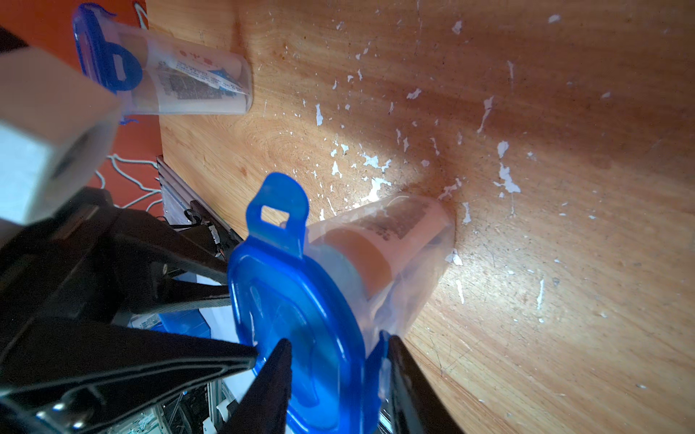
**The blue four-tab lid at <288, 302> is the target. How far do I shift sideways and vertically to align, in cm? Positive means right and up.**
[-2.1, +1.6]

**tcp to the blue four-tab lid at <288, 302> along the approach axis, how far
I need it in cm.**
0.7

